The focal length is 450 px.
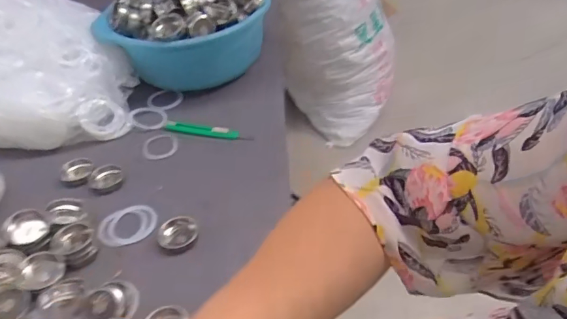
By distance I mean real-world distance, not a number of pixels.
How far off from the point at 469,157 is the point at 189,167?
0.46 m

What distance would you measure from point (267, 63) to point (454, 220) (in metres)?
1.23

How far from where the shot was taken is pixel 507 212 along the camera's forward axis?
255mm

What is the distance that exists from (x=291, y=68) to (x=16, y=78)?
3.170 ft

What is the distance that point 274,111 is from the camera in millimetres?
1555

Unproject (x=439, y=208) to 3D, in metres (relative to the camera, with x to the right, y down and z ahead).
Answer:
(0.096, 0.030, 0.274)

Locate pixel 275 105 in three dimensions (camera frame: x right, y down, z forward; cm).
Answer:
(-2.6, -18.7, 154.6)

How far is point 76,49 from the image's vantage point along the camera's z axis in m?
0.71

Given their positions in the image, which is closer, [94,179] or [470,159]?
[470,159]

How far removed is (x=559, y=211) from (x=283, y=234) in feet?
0.50

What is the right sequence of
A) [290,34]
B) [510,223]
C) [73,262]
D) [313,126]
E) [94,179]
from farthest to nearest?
[313,126] > [290,34] > [94,179] > [73,262] > [510,223]

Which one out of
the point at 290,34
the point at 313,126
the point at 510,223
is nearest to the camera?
the point at 510,223

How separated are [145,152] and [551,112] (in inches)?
21.58

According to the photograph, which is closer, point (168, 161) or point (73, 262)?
point (73, 262)

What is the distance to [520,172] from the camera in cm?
24.7

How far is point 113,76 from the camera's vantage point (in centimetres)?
72.3

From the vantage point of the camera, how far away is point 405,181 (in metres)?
0.29

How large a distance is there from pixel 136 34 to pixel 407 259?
0.58m

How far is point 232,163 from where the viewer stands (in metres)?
0.67

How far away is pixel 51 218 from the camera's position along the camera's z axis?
0.55 metres

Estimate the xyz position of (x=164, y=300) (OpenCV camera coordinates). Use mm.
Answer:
(-138, 163, 517)

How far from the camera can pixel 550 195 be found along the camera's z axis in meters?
0.24
